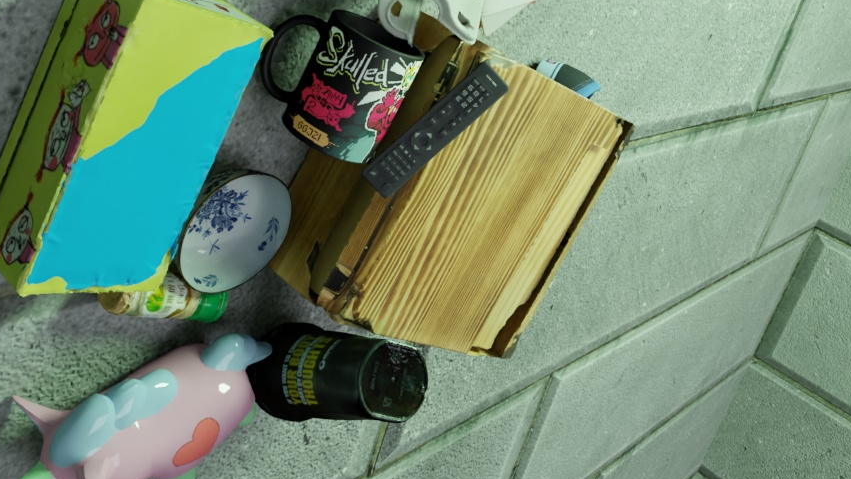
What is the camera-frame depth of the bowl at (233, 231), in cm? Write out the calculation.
Edge pixels: (264, 173), (205, 292)
Real size across the view ≈ 11.1 cm
Apparent size = sqrt((264 - 205)^2 + (292 - 173)^2) = 133 px
Focal length ≈ 920 px
Depth = focal length * real size / apparent size = 920 * 11.1 / 133 = 76.8 cm
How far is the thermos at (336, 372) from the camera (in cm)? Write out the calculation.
Edge pixels: (247, 371), (427, 373)
Real size across the view ≈ 16.7 cm
Apparent size = sqrt((427 - 247)^2 + (373 - 371)^2) = 180 px
Depth = focal length * real size / apparent size = 920 * 16.7 / 180 = 85.4 cm
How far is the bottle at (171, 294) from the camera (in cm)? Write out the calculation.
Edge pixels: (100, 294), (227, 304)
Real size across the view ≈ 10.5 cm
Apparent size = sqrt((227 - 100)^2 + (304 - 294)^2) = 127 px
Depth = focal length * real size / apparent size = 920 * 10.5 / 127 = 76.1 cm
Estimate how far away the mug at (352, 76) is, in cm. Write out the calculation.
Edge pixels: (266, 42), (396, 115)
Real size across the view ≈ 12.0 cm
Apparent size = sqrt((396 - 266)^2 + (115 - 42)^2) = 149 px
Depth = focal length * real size / apparent size = 920 * 12.0 / 149 = 74.1 cm
